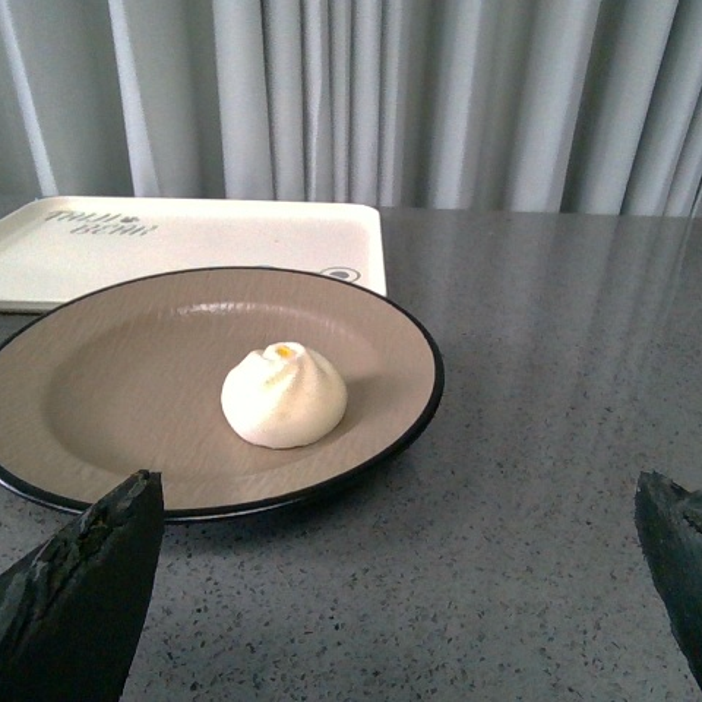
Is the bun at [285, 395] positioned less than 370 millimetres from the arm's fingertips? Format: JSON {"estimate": true}
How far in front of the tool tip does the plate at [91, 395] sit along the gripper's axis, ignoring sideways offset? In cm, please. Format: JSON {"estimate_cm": 17.1}
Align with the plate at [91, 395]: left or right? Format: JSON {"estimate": "left"}
